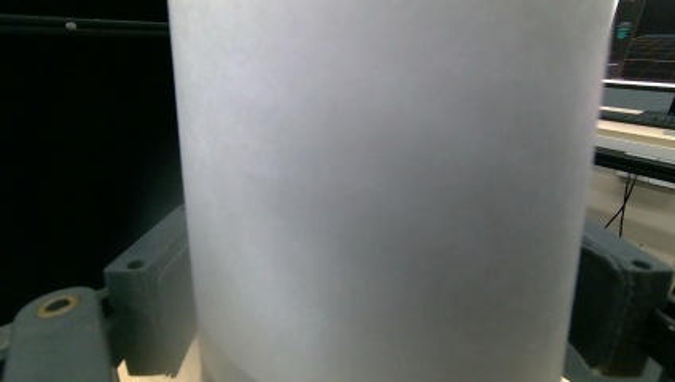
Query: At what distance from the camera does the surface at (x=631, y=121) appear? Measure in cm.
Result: It's 126.8 centimeters away.
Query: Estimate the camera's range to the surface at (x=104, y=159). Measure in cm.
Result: It's roughly 106.4 centimeters from the lens.
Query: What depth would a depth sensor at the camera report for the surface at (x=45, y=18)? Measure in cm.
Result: The camera is 86.5 centimeters from the surface at (x=45, y=18).
